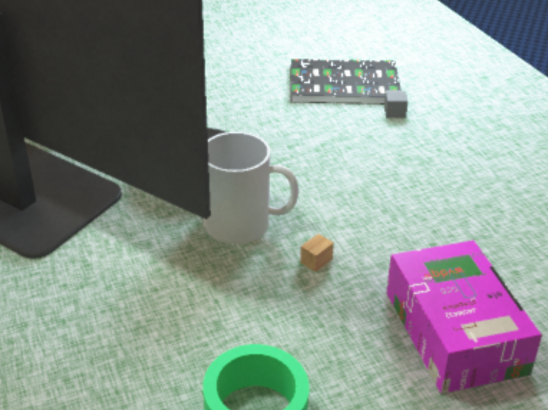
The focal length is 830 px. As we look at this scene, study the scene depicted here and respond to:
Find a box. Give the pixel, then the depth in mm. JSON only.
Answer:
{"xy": [461, 316], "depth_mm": 866}

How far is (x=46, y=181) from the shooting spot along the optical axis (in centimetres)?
111.3

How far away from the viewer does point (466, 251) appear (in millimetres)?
942

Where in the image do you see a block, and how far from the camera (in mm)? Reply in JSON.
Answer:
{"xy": [396, 103], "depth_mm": 1251}

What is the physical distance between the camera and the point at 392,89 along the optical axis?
1307 millimetres

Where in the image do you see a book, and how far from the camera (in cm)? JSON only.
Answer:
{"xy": [342, 80], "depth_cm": 132.6}

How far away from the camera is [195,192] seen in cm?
88.8

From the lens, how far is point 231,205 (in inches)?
39.31

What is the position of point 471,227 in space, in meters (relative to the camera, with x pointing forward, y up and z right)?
(1.070, -0.027, 0.249)

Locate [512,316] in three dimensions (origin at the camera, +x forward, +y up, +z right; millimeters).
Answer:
(867, -112, 242)

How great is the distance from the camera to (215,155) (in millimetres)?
1039

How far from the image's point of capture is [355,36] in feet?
4.845

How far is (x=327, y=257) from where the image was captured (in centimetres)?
100.7
